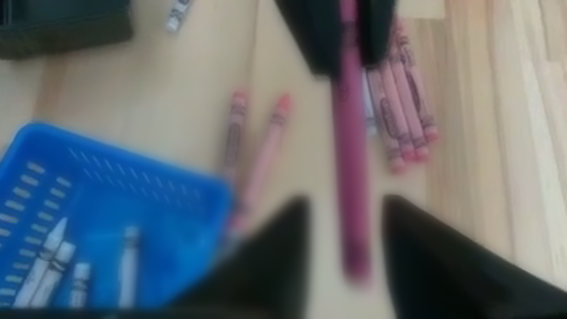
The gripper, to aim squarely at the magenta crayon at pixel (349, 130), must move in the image up.
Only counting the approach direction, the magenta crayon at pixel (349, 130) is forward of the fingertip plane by 1.5 centimeters.
